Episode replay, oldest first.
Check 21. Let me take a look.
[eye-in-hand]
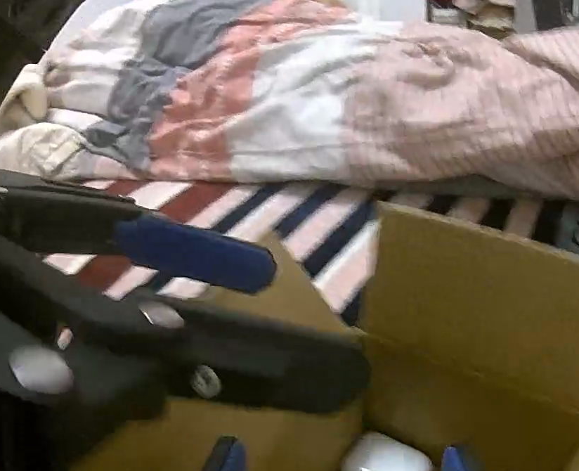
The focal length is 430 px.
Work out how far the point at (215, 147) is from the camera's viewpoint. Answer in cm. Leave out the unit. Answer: 58.7
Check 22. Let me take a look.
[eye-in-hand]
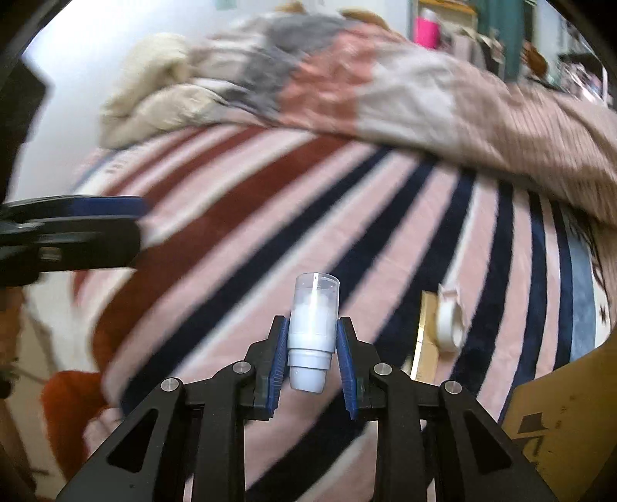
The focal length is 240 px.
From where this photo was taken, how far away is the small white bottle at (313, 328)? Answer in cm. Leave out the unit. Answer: 10.7
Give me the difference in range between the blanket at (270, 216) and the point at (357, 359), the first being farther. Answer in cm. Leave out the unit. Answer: 16.5
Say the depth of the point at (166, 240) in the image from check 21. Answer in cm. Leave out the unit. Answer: 15.6
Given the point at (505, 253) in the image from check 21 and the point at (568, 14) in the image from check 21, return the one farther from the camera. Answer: point at (568, 14) in the image from check 21
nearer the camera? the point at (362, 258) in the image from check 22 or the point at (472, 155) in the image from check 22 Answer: point at (362, 258) in the image from check 22
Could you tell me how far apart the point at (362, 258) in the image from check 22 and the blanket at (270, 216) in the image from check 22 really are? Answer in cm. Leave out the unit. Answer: 10.7
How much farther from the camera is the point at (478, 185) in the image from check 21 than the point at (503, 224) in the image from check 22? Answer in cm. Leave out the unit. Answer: 26.8
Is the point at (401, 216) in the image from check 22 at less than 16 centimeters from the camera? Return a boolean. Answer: False
